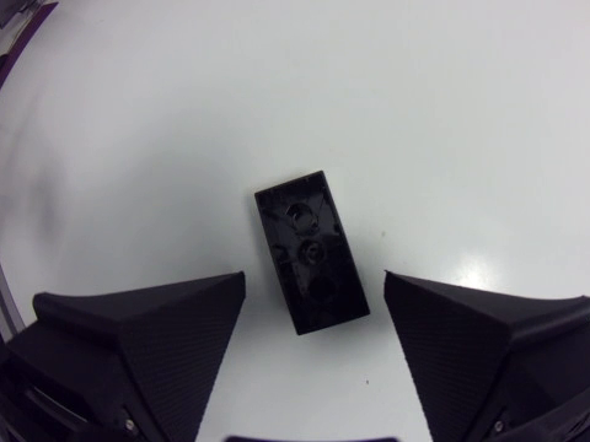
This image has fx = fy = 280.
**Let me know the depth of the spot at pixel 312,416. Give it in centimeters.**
Approx. 12.3 cm.

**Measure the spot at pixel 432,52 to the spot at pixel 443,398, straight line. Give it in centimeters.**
Approx. 18.5 cm.

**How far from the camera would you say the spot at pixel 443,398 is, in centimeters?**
Approx. 6.5 cm.

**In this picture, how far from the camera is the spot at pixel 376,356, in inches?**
Approx. 4.8 in.

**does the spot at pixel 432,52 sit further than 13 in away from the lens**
No.

